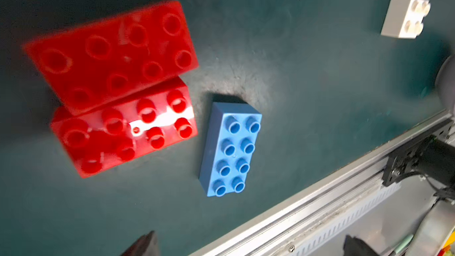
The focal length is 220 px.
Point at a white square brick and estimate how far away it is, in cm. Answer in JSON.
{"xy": [403, 25], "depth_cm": 20.5}
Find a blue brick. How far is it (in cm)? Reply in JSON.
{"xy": [235, 119], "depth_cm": 14.6}
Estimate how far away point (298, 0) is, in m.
0.157
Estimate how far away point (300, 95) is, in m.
0.197
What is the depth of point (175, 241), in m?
0.191
